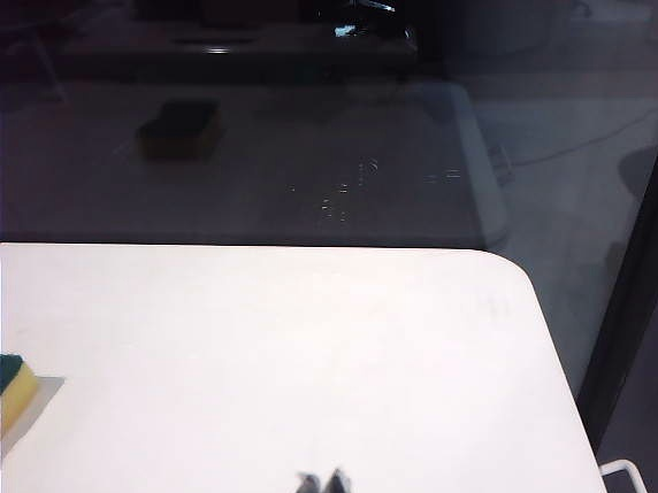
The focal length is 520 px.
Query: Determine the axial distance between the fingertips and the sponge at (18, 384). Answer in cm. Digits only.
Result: 15.7
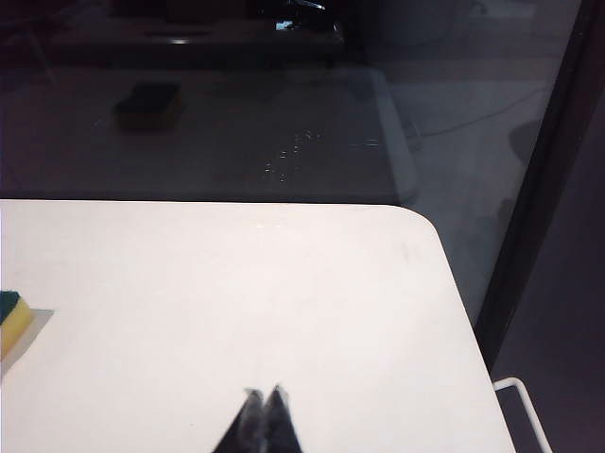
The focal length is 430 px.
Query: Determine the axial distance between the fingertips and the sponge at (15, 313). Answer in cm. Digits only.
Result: 15.7
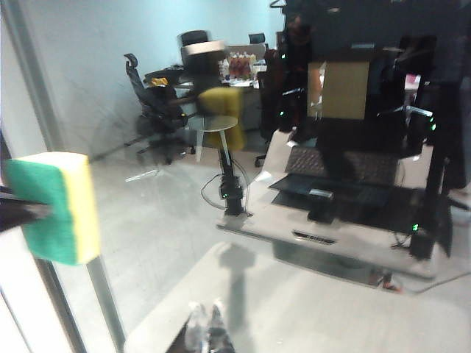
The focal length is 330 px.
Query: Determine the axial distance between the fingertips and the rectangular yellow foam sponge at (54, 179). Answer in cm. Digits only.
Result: 18.6
